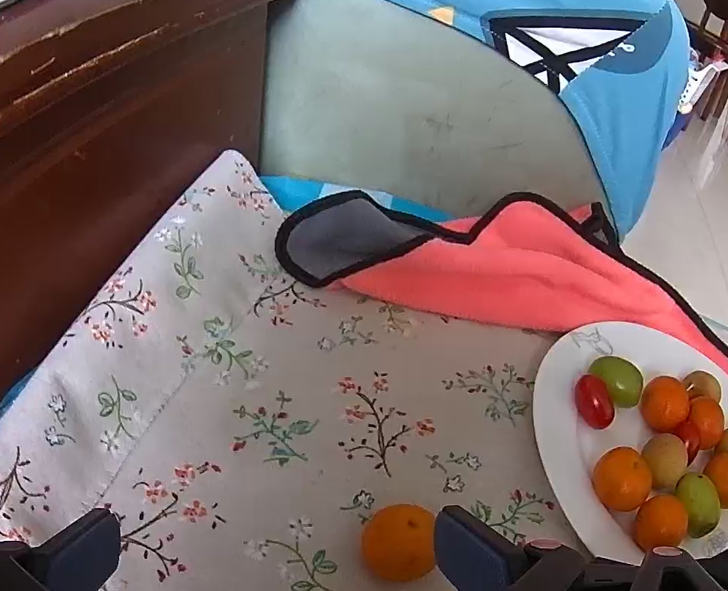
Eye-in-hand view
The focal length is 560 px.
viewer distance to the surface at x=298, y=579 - 20.5 centimetres
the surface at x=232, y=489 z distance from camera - 23.1 centimetres
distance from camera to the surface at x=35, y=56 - 15.9 centimetres
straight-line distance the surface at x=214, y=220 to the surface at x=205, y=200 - 1.4 centimetres
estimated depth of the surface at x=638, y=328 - 35.5 centimetres
